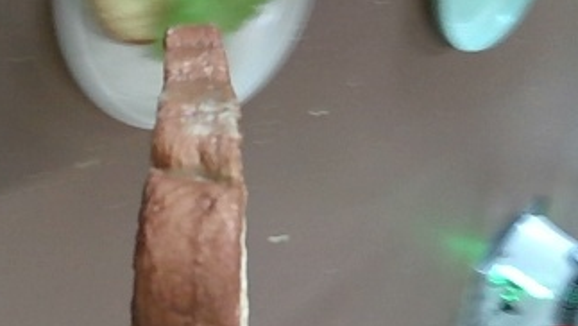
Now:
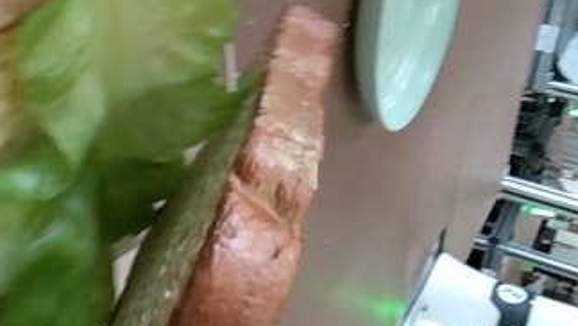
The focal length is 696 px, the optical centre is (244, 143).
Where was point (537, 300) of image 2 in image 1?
out of view
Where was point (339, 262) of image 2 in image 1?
[410, 153]
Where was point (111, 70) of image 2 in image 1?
out of view
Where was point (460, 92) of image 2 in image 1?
[566, 65]
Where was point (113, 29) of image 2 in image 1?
out of view
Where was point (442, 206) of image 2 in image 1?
[539, 171]
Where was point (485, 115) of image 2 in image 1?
out of view
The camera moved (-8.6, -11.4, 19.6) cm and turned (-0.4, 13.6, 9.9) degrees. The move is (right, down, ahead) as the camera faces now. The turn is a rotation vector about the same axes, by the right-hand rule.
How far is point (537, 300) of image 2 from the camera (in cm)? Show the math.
In image 1: out of view, so can't triangulate
Estimated depth ~ 96.7 cm
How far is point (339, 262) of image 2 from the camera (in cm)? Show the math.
In image 1: (410, 153)
Lens distortion: small
Without the rotation = (410, 153) rotated by (0.4, -13.6, -9.9) degrees = (241, 134)
Shift in y = 134 - 262 = -128 px
Pixels from centre = 134 - 143 = -9 px
Depth = (focal length * move down - pixels from centre * move ahead) / shift = (696 * (-11.4) - (-9) * 19.6) / (-128) = (-7934.4 - (-176.4)) / (-128) = -7758 / (-128) = 60.6 cm
